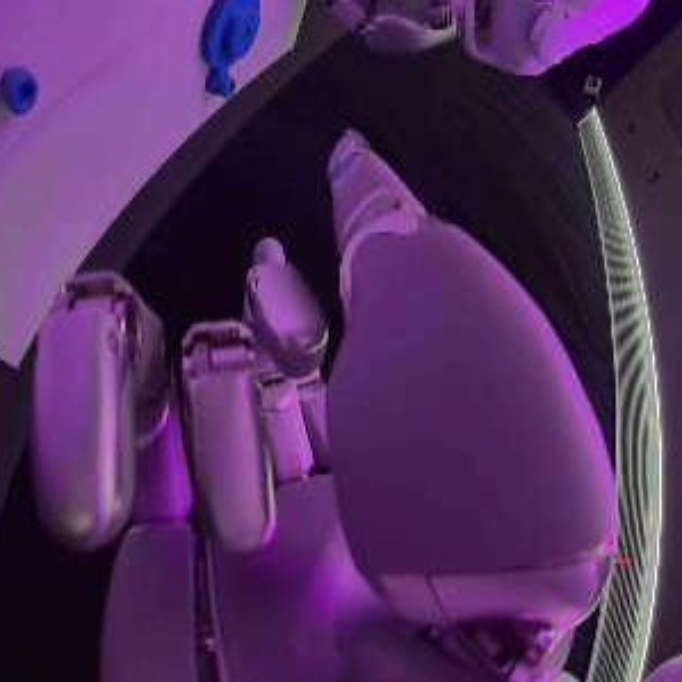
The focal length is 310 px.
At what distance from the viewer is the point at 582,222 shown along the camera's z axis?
1.24m

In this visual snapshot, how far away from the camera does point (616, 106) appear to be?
128.3 centimetres

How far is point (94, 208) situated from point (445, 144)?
3.530 ft

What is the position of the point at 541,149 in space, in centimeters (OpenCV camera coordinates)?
(104.1, -77.1, 123.9)

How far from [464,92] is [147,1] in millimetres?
1380

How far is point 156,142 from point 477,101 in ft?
4.58

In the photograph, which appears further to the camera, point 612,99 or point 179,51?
point 612,99

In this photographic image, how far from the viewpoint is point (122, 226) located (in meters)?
0.22

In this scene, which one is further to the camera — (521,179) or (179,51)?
(521,179)

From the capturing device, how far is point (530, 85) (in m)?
1.41

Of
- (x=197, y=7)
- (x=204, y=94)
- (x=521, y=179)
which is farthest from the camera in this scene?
(x=521, y=179)

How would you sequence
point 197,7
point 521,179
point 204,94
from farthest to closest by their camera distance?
point 521,179, point 204,94, point 197,7

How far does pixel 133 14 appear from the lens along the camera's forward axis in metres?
0.10

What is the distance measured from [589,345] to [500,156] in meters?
0.76

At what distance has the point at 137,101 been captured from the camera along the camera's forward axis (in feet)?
0.49

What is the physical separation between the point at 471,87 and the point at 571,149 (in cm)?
90.4

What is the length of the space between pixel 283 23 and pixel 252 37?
100mm

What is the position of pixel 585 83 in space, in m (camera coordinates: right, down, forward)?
(1.783, -1.454, 1.444)

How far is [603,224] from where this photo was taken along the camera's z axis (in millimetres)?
1264

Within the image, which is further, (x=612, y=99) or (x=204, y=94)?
(x=612, y=99)

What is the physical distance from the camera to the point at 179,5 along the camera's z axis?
0.418ft

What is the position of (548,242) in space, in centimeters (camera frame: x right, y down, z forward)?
(86.4, -30.7, 106.5)

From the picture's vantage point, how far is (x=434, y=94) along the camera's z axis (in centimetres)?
100.4
